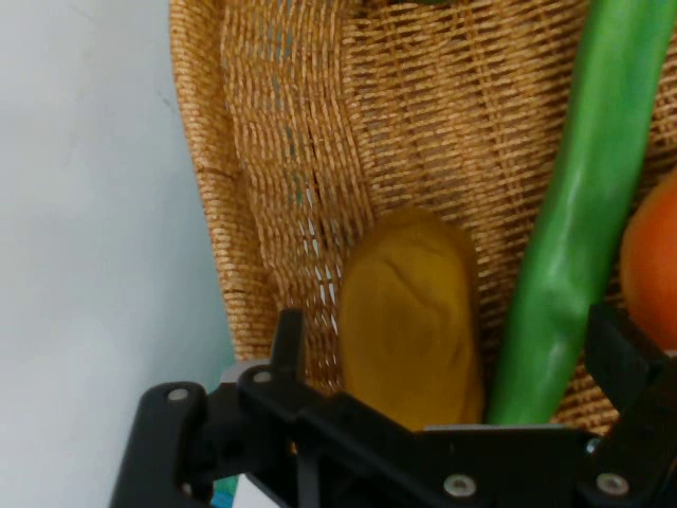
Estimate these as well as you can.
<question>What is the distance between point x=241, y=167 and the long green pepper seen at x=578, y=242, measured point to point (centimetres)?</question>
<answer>12.8 centimetres.</answer>
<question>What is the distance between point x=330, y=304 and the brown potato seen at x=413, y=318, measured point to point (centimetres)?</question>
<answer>5.6 centimetres.</answer>
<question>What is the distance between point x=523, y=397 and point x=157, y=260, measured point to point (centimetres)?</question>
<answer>28.8 centimetres.</answer>
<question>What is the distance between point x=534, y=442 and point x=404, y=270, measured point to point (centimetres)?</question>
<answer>11.1 centimetres.</answer>
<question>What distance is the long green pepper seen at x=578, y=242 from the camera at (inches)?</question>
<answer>9.0 inches.</answer>
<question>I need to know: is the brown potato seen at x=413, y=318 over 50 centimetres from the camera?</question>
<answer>No.</answer>
